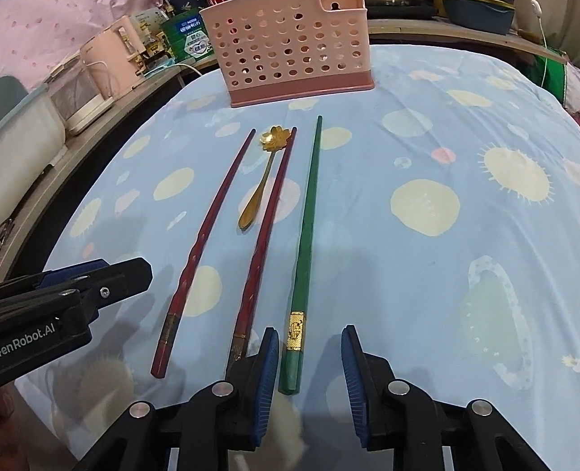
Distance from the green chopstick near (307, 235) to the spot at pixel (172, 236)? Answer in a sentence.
Measured point to point, the spot at pixel (172, 236) and the green chopstick near (307, 235) are 10.8 centimetres apart.
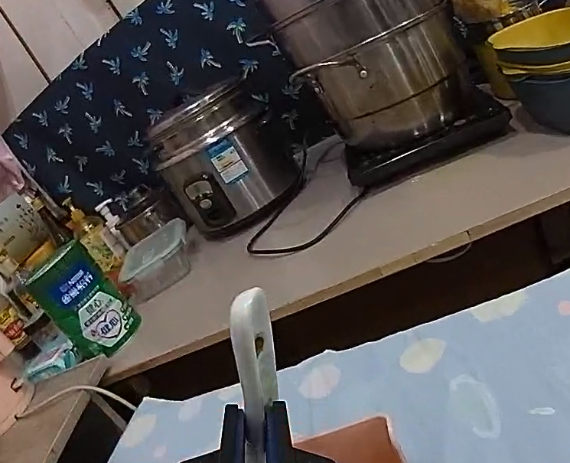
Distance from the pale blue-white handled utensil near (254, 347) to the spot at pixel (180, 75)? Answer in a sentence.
Measured point to point, the spot at pixel (180, 75) and the pale blue-white handled utensil near (254, 347) are 105.6 centimetres apart.
